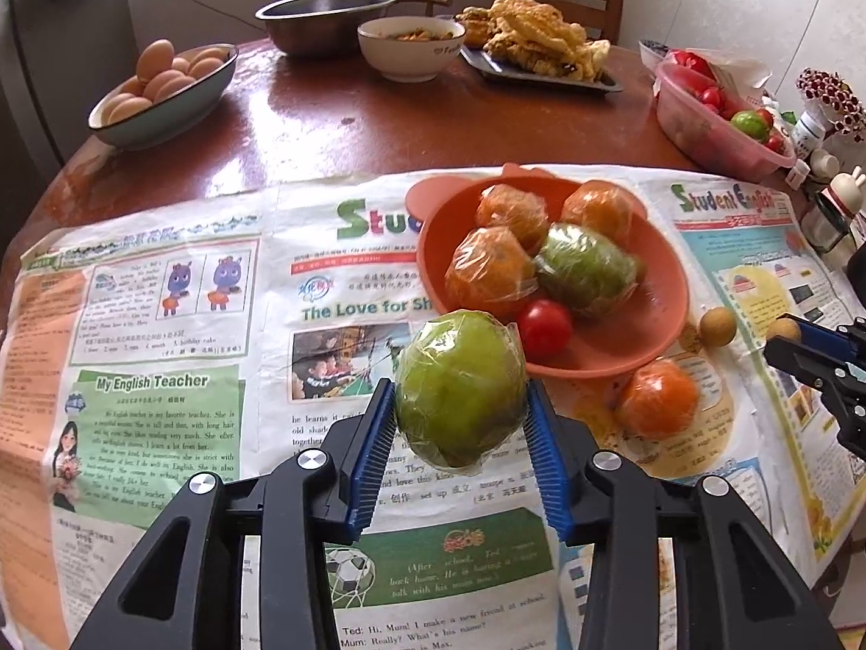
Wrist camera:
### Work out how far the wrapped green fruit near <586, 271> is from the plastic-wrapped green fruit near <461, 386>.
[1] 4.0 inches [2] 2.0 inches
[1]

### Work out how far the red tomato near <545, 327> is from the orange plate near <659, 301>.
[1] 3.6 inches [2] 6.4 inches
[1]

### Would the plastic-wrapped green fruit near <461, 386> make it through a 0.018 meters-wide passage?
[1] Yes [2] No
[2]

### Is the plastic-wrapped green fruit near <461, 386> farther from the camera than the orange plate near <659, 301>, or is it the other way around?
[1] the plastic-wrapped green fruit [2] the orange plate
[2]

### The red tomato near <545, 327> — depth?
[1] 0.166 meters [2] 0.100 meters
[1]

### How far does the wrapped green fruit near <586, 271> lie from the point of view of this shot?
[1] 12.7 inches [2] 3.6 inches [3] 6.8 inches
[3]

